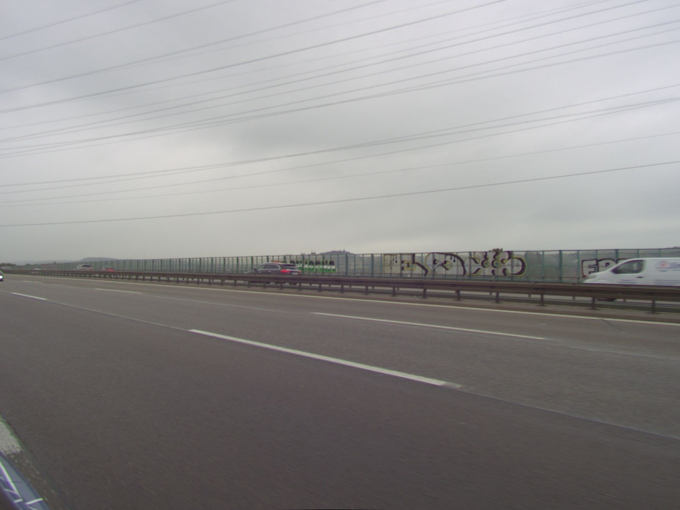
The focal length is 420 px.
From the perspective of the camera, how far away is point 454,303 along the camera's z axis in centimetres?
1442

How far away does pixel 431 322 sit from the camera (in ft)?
34.2

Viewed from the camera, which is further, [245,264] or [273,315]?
[245,264]

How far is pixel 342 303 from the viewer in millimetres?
15414

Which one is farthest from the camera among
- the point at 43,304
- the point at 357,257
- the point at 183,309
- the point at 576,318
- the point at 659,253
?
the point at 357,257

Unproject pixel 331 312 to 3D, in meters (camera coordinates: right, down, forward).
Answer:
(-0.25, 1.69, 12.81)

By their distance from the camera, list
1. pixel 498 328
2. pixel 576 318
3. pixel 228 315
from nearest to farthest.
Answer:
pixel 498 328, pixel 576 318, pixel 228 315

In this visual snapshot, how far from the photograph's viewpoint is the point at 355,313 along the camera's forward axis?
12.7 meters

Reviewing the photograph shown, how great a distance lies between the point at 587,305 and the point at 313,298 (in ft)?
32.6

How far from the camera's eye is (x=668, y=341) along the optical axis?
7.80 metres

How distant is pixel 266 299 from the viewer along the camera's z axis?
17732mm

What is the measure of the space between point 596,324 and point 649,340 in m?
1.84

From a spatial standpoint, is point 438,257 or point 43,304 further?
point 438,257

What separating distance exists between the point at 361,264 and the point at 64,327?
33.9 metres

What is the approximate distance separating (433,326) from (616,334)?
357 cm

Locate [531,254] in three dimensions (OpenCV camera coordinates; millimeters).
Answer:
(14434, -53, 32042)

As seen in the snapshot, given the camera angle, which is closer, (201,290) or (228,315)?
(228,315)

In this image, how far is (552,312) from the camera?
38.3ft

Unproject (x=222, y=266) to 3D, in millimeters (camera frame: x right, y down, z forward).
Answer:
(-16703, 1577, 60299)

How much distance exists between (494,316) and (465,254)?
24972 mm

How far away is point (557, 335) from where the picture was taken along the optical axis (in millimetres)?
8447

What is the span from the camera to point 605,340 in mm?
7856

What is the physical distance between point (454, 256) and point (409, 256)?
439 cm
